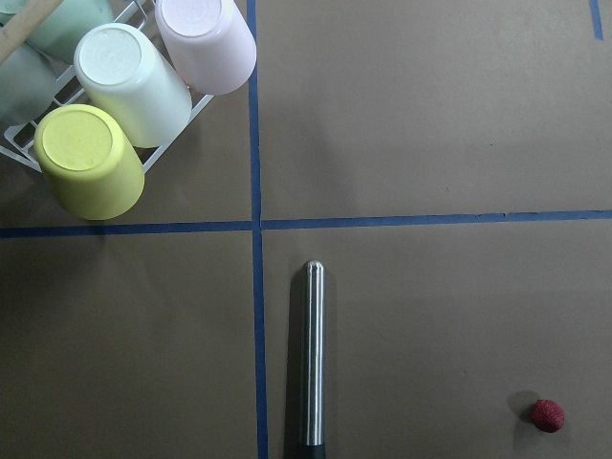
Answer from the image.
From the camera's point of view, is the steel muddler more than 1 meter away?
nope
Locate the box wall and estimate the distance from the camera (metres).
I can't see the box wall here.
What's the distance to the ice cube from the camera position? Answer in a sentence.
No ice cube in view, so I can't say.
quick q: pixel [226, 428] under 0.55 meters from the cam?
yep
